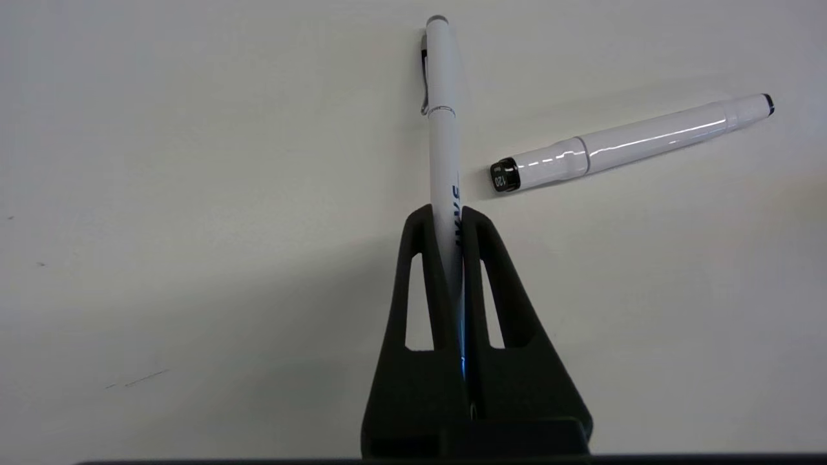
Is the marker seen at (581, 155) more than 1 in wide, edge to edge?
no
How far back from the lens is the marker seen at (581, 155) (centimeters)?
16.5 cm
